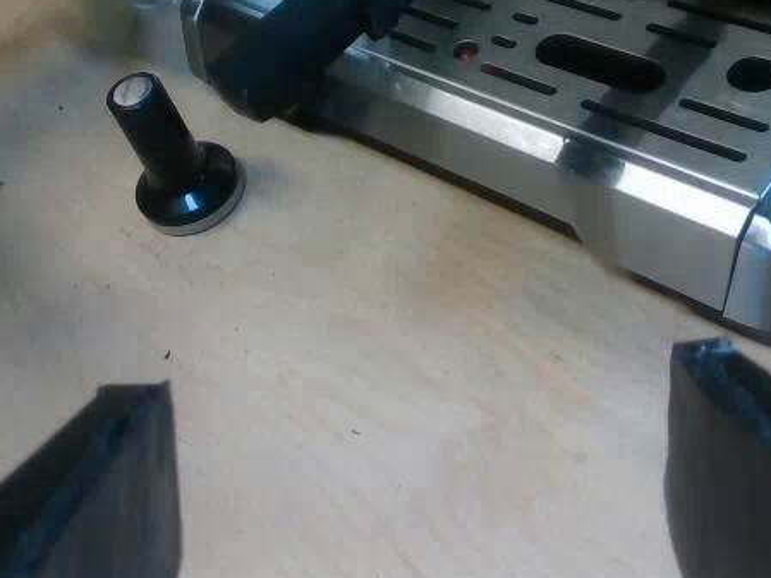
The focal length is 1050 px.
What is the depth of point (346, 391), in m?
0.41
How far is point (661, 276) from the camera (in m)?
0.39
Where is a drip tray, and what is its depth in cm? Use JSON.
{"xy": [646, 107], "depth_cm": 39.5}
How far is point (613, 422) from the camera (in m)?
0.38
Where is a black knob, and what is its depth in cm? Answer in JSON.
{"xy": [191, 180], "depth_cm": 48.3}
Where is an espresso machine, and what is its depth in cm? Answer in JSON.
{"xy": [627, 0], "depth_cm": 43.8}
